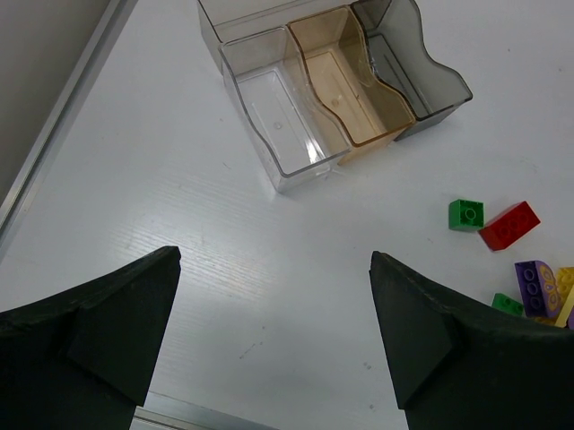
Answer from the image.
<question>In what sideways direction, relative to this photo, does the square green brick seen at (466, 214) have to be moved to line up with the gripper?</question>
<answer>left</answer>
<question>Is the red brick seen at (508, 225) within 230 mm of the gripper's fingertips in a straight line? (Y/N)</question>
<answer>N</answer>
